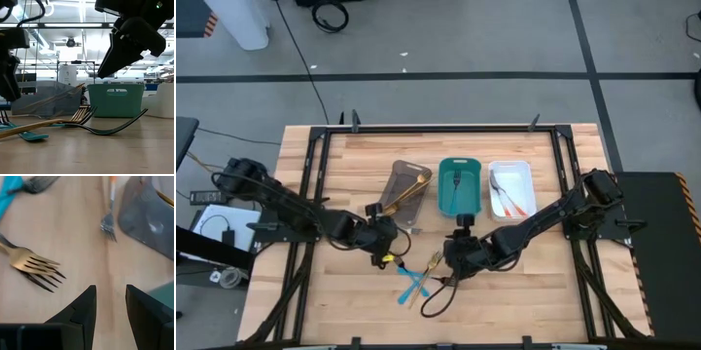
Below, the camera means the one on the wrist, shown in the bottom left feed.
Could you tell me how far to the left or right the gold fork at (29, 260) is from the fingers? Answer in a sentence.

To line the gripper up with the gold fork at (29, 260), it needs to move 8 cm left.

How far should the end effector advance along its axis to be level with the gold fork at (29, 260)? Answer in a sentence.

Along the tool axis, the gold fork at (29, 260) sits beyond the tool tip by 6 cm.

